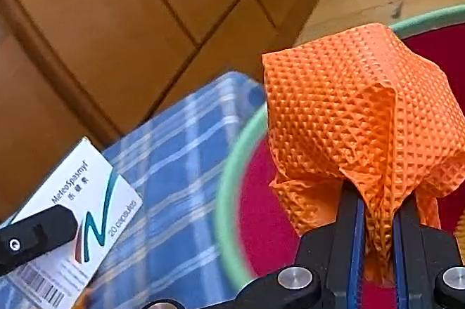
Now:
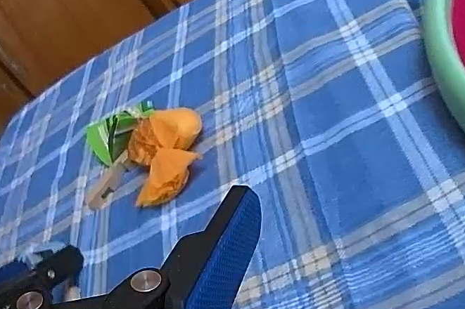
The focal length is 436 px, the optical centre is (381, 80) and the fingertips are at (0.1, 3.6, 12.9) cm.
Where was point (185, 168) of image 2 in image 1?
[84, 300]
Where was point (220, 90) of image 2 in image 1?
[111, 237]
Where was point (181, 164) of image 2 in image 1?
[81, 298]
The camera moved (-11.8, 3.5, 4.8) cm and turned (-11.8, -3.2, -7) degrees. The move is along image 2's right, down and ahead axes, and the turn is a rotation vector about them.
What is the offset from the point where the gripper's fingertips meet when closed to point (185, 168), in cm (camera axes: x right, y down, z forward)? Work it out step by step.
In image 1: (84, 300)
Lens distortion: too large to triangulate
Depth by eye ≈ 24.1 cm
Right of the camera ≈ -11.9 cm
Down from the camera ≈ 5.3 cm
Offset = (right, down, depth) − fingertips = (-11.9, 5.3, 24.1) − (0.1, 3.6, 12.9) = (-12.0, 1.7, 11.2) cm
If I closed now, would that point be between the fingertips? no
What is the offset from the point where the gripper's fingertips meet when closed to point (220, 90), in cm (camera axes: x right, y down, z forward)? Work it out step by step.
In image 1: (111, 237)
Lens distortion: too large to triangulate
Depth by eye ≈ 30.6 cm
Right of the camera ≈ -11.9 cm
Down from the camera ≈ 0.8 cm
Offset = (right, down, depth) − fingertips = (-11.9, 0.8, 30.6) − (0.1, 3.6, 12.9) = (-12.0, -2.8, 17.7) cm
If I closed now, would that point be between the fingertips? no
